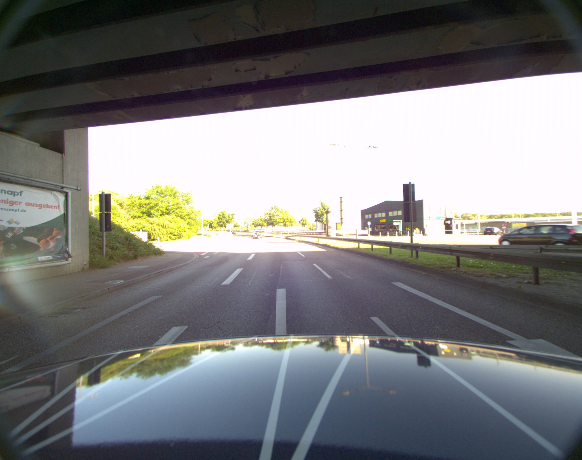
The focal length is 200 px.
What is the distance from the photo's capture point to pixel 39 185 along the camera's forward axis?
248 inches

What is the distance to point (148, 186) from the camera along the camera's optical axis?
52983 mm

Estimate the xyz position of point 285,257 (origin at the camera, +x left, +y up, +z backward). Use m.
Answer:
(0.41, -1.63, -13.48)

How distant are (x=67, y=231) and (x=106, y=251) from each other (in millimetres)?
3189

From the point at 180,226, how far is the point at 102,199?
3956 centimetres

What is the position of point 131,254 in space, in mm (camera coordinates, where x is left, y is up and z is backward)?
(9646, -1334, -12226)

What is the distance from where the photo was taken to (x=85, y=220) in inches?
328

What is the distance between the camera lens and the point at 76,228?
26.3 feet

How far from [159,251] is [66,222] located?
23.2 feet

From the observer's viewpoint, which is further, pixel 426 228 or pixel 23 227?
pixel 426 228

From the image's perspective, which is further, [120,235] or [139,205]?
[139,205]

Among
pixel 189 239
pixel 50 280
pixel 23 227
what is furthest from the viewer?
pixel 189 239

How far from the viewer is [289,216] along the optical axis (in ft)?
163

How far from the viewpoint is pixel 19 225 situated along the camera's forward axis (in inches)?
247

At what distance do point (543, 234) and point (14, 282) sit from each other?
79.7 ft

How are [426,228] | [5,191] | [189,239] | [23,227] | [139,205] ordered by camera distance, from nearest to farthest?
[5,191] → [23,227] → [426,228] → [189,239] → [139,205]

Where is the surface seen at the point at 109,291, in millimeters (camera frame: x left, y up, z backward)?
(5392, -1752, -6031)

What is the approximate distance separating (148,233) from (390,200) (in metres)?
54.0

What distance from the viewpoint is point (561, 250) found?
830 cm

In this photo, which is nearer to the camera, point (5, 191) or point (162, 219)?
point (5, 191)

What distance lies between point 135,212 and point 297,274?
193ft

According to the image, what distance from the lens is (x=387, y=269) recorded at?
27.4 ft

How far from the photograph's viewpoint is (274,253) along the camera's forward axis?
15688 millimetres
